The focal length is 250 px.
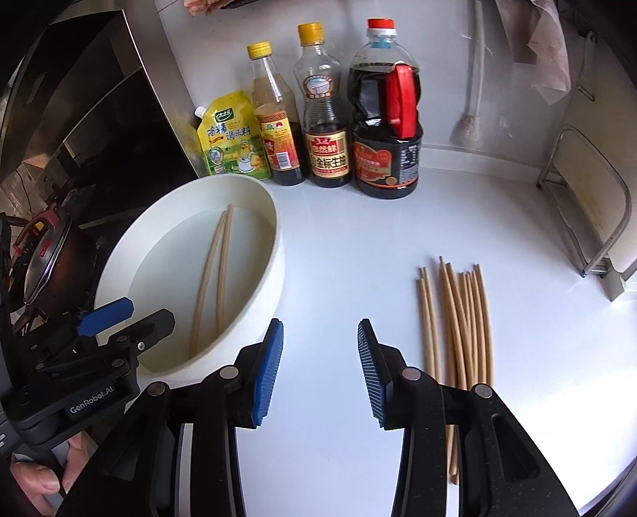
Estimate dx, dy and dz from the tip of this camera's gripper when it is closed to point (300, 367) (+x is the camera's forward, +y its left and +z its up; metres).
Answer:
(0.106, 0.021, -0.062)

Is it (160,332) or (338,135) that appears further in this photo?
(338,135)

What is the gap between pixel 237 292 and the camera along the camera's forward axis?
0.270 metres

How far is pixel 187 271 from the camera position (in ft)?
0.989

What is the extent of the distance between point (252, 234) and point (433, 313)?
243mm

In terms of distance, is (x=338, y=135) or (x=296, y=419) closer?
(x=296, y=419)

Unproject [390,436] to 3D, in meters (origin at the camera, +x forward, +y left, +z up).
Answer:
(0.184, -0.066, -0.155)

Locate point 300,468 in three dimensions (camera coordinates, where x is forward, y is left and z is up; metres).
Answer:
(0.176, 0.019, -0.188)

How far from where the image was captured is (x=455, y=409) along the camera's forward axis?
0.212 ft

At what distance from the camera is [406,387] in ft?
0.233

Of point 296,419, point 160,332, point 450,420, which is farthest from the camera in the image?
point 296,419

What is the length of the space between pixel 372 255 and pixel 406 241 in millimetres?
52

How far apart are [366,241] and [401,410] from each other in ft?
0.856

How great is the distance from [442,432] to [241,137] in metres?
0.457

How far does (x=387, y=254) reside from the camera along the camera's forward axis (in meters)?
0.296

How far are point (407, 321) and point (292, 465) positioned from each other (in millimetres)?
190

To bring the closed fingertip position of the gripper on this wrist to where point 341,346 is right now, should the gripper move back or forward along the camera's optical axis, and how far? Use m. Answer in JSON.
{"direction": "forward", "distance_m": 0.113}

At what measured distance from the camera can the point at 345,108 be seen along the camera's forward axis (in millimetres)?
283

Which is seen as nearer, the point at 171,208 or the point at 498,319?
the point at 498,319

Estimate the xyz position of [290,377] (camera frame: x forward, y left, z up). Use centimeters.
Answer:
(23.1, 3.1, -10.8)

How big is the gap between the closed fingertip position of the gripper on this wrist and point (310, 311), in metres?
0.141

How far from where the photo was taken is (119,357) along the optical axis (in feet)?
0.297

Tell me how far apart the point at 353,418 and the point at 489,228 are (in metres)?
0.311

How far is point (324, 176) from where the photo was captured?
1.185 feet

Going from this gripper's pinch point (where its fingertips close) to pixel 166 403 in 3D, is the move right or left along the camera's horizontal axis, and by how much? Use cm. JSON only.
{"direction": "left", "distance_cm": 5.2}

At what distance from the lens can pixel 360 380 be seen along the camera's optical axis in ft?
0.721

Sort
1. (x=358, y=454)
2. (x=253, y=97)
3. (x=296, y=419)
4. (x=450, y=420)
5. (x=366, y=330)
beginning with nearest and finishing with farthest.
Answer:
1. (x=450, y=420)
2. (x=366, y=330)
3. (x=358, y=454)
4. (x=296, y=419)
5. (x=253, y=97)
